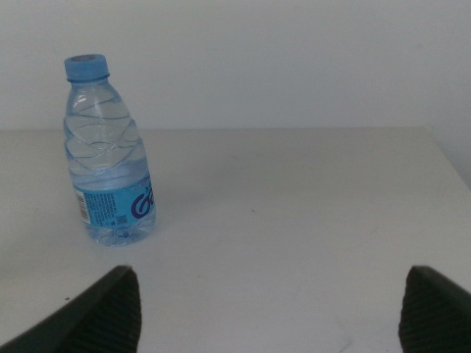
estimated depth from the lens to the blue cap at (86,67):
337 mm
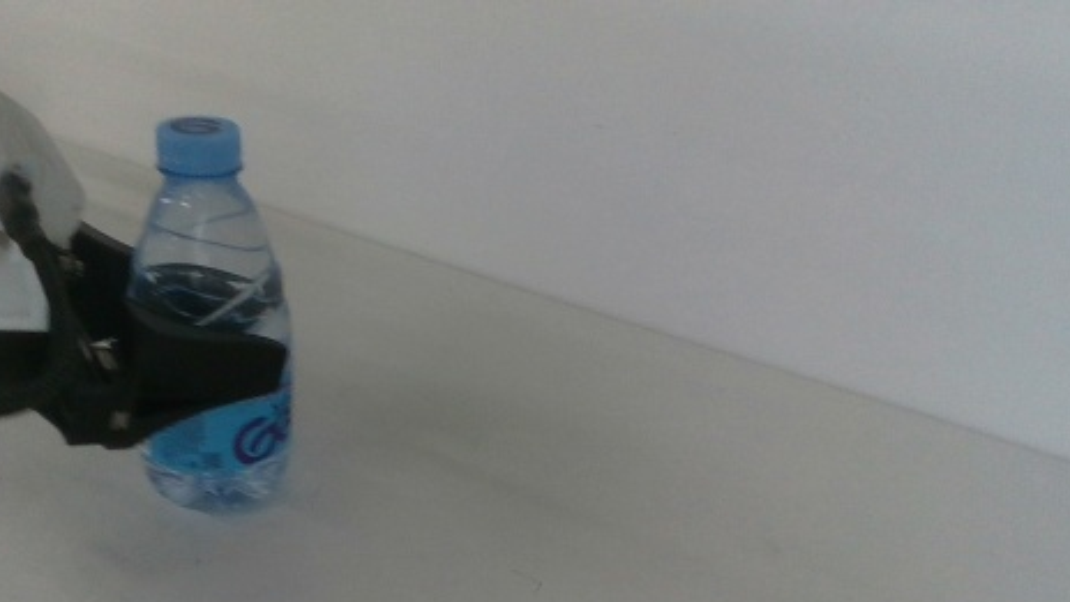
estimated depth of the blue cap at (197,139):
383 mm
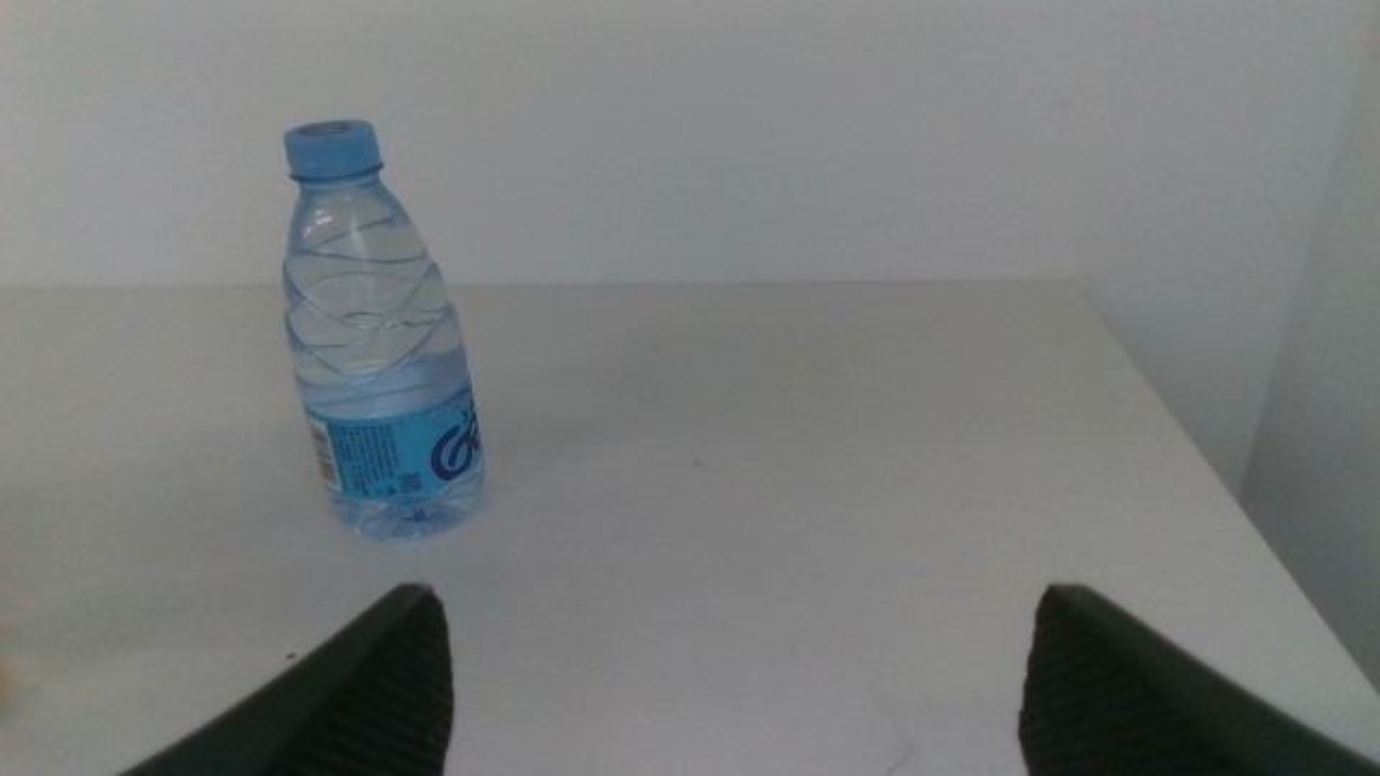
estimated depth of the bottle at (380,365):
367 mm
